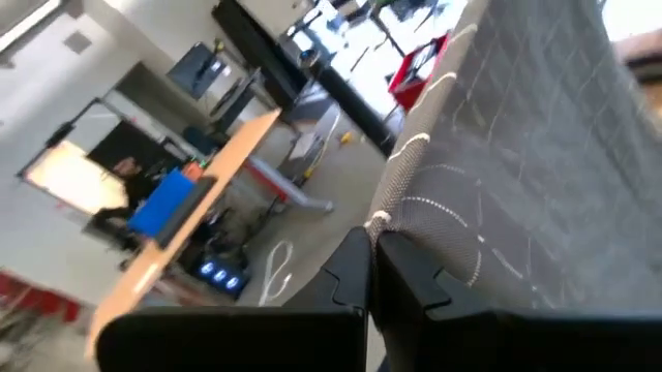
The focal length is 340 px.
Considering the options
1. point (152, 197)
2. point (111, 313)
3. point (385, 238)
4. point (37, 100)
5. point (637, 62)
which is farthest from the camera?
point (37, 100)

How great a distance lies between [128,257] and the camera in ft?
9.697

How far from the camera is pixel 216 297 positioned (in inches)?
116.88

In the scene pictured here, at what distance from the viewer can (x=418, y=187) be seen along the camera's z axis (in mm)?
114

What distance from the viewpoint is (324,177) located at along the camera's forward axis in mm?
3120

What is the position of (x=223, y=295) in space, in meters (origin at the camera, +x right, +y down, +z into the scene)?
(-0.903, 0.873, 2.744)

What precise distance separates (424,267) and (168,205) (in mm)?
2920

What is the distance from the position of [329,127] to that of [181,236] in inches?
82.62

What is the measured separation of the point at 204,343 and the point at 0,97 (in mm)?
4912

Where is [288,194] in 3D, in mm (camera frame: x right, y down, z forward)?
(-383, 49, 2816)

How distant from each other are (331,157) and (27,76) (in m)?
3.360

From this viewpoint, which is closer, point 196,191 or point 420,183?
point 420,183

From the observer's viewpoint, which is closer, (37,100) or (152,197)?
(152,197)

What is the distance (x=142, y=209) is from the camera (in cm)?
262.1

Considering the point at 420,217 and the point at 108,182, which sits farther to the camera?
the point at 108,182

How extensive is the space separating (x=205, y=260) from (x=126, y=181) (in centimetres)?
146.0

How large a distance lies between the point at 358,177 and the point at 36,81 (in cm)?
365.9

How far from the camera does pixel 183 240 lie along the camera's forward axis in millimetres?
2076

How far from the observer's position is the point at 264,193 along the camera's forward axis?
11.650 ft

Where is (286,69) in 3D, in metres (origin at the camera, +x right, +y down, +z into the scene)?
(-0.700, -1.748, 4.894)

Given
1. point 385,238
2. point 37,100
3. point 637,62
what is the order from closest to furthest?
point 385,238, point 637,62, point 37,100

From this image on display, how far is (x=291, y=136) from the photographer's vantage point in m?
4.008

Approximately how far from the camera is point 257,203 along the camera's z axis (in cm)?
363.0
